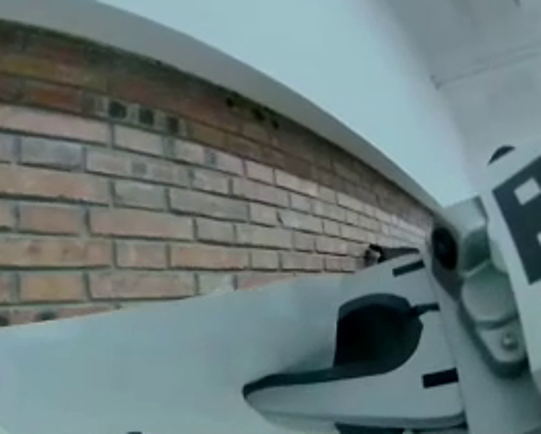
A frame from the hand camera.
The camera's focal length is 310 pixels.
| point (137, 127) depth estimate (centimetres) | 59.8 |
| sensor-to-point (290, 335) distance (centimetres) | 15.0 |
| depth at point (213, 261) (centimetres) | 68.9 |
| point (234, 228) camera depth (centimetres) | 75.9 |
